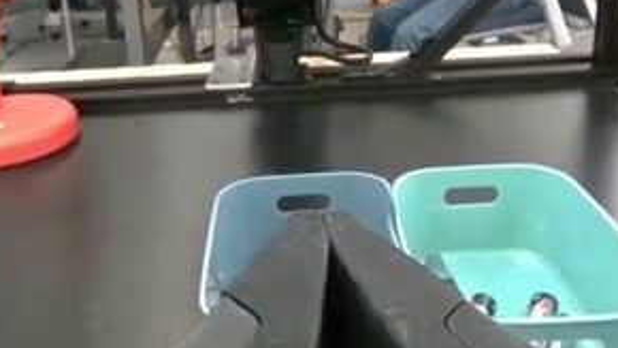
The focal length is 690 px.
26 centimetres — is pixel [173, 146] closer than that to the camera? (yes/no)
no

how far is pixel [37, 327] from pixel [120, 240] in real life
10.0 centimetres

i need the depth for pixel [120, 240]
48.0 centimetres

